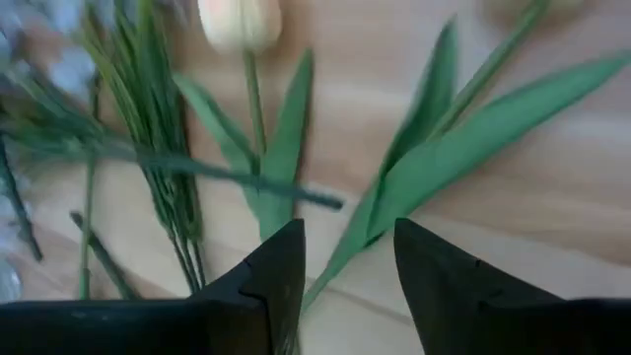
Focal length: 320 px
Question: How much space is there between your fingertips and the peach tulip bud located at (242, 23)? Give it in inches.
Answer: 3.7 in

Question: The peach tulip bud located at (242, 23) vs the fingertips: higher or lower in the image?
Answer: Higher

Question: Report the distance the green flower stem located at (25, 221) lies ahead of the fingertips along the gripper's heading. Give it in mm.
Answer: 154 mm

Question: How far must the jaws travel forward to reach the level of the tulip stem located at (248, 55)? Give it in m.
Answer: 0.056 m

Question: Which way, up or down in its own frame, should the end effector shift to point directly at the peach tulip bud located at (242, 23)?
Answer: Up

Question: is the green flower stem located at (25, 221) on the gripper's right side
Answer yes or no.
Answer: No

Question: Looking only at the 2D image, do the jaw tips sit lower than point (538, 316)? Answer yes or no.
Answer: No

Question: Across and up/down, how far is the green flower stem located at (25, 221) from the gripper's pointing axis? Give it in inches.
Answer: Left: 10.9 in, down: 3.1 in

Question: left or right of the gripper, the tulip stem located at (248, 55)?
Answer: Left

